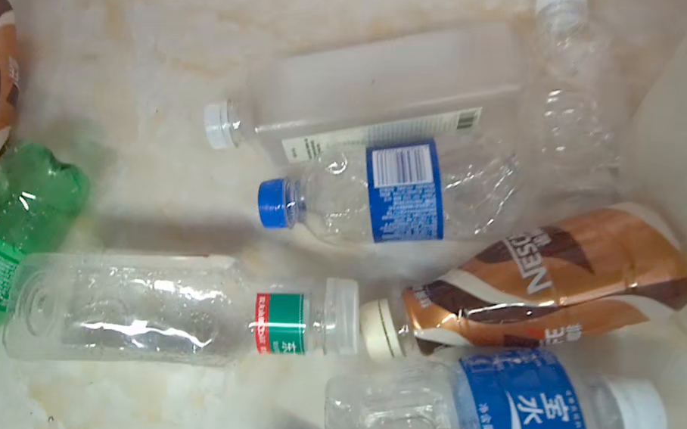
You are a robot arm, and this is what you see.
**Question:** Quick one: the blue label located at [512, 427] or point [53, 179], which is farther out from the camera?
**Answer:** Point [53, 179].

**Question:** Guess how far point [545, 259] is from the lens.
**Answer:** Around 27.9 cm.

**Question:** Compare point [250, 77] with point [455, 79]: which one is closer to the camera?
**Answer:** Point [455, 79].

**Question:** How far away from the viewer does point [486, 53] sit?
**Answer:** Around 32.4 cm.

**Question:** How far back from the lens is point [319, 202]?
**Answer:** Around 31.5 cm.

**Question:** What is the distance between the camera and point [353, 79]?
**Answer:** Around 32.3 cm.

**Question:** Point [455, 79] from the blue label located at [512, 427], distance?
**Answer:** Around 18.3 cm.

